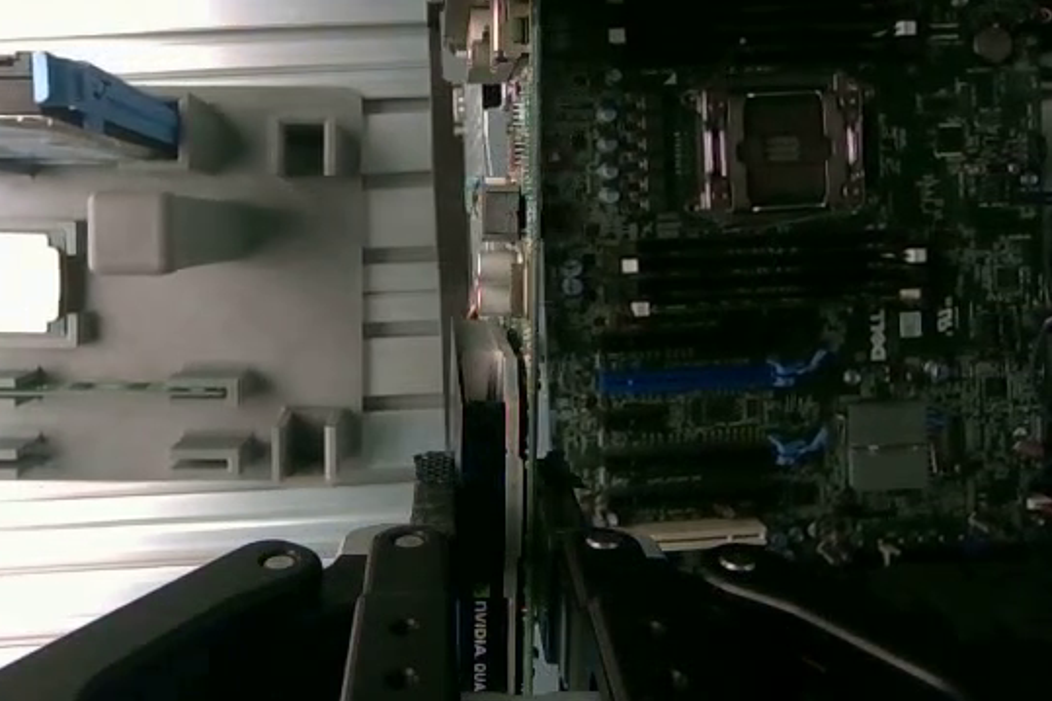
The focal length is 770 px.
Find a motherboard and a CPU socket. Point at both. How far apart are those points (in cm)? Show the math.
Motherboard: pixel (791, 194), depth ≈ 39.6 cm
CPU socket: pixel (777, 141), depth ≈ 39.6 cm
Difference across the image ≈ 2.8 cm
Depth difference = 39.6 − 39.6 = 0.0 cm
Distance = √(difference across the image² + depth difference²) = √(2.8² + 0.0²) = 2.8 cm
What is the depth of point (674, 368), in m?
0.398
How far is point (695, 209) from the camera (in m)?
0.396
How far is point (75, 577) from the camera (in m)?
0.413
